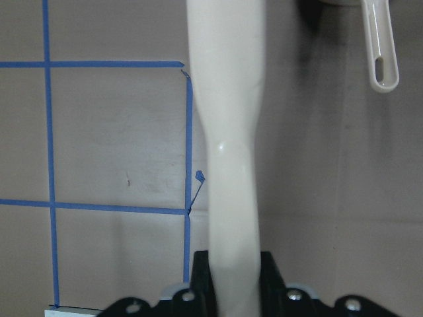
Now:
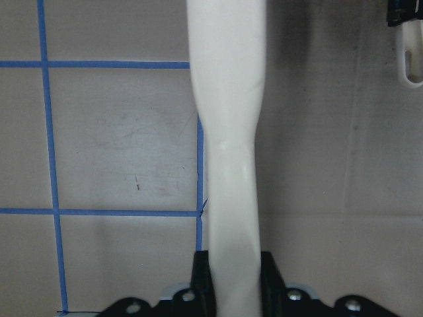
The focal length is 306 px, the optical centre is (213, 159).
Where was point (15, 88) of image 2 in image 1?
[20, 86]
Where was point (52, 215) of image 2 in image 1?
[48, 208]
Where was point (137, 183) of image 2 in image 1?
[128, 179]
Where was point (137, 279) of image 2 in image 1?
[125, 276]
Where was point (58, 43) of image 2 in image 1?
[60, 45]
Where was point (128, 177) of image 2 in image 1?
[119, 173]
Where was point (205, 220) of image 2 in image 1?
[193, 219]
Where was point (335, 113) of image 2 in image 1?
[325, 112]
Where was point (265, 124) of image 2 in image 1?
hidden
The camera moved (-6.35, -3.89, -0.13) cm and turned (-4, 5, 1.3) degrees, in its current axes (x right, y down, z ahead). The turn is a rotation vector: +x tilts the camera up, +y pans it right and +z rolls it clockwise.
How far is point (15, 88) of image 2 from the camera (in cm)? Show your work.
Same point in image 1: (20, 86)
Lens distortion: small
Without the rotation = (20, 86) rotated by (4, -5, -1.3) degrees = (-26, 63)
Disparity in x = -26 - 15 = -41 px
Pixels from centre = -26 - 213 = -239 px
Depth = (focal length · move right - pixels from centre · move ahead) / disparity = (306 · (-6.35) - (-239) · (-0.13)) / (-41) = (-1943.1 - 31.07) / (-41) = -1974.17 / (-41) = 48.2 cm
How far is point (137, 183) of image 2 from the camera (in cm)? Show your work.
Same point in image 1: (128, 179)
Lens distortion: small
Without the rotation = (128, 179) rotated by (4, -5, -1.3) degrees = (99, 160)
Disparity in x = 99 - 137 = -38 px
Pixels from centre = 99 - 213 = -114 px
Depth = (focal length · move right - pixels from centre · move ahead) / disparity = (306 · (-6.35) - (-114) · (-0.13)) / (-38) = (-1943.1 - 14.82) / (-38) = -1957.92 / (-38) = 51.5 cm
